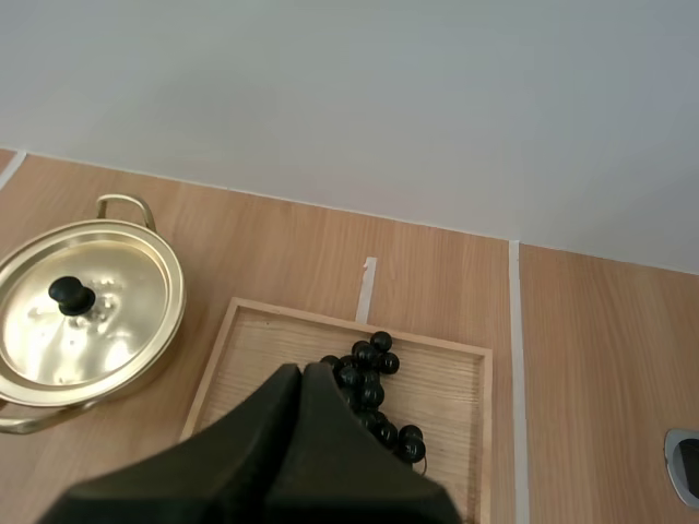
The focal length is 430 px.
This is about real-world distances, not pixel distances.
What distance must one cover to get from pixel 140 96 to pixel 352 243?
10.43 inches

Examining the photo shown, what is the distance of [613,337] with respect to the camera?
452 mm

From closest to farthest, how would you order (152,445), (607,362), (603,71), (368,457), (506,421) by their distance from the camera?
(368,457) → (603,71) → (152,445) → (506,421) → (607,362)

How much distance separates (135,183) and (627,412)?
1.961ft

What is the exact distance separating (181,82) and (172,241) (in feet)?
0.568

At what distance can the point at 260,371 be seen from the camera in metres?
0.401

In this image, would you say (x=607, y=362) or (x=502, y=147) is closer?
(x=502, y=147)

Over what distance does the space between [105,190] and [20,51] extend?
0.158 metres

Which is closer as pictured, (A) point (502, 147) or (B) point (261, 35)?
(B) point (261, 35)

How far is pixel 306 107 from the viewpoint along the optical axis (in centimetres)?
39.4

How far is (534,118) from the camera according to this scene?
0.362 metres

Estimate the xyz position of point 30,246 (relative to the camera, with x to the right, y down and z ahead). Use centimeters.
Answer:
(-29.1, -1.8, 37.9)

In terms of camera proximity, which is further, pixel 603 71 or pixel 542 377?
pixel 542 377

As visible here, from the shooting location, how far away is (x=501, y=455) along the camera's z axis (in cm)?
38.5

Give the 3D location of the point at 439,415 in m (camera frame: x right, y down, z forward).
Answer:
(0.081, 0.138, 0.391)

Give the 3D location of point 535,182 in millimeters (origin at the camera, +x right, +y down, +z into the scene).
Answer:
(185, -84, 424)

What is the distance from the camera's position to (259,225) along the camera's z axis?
0.497 m

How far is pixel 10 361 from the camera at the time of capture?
330 mm

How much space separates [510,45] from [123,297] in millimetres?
370

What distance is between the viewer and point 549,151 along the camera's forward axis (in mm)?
389

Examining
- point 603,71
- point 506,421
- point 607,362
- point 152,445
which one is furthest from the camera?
point 607,362

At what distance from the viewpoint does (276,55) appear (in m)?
0.352

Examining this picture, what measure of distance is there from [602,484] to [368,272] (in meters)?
0.297
